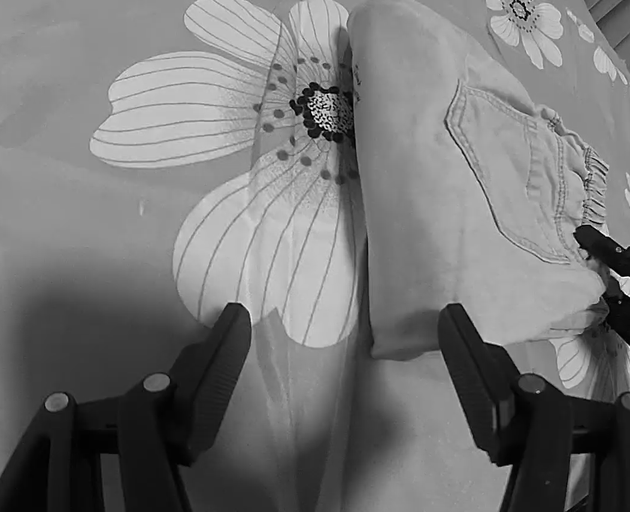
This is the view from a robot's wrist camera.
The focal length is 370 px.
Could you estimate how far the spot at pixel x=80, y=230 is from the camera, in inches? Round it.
5 inches.
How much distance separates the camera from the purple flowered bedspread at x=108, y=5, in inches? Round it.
6 inches.
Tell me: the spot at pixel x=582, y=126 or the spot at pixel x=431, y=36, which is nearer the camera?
The spot at pixel x=431, y=36.
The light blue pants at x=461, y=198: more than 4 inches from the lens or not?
Yep.
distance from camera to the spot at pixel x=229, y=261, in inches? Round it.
5 inches.
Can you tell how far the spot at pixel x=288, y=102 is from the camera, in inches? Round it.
7 inches.
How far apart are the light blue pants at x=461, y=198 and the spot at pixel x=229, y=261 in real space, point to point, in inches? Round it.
4 inches.
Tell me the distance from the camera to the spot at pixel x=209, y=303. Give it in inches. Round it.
5 inches.
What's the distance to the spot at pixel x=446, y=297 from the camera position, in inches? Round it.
5 inches.
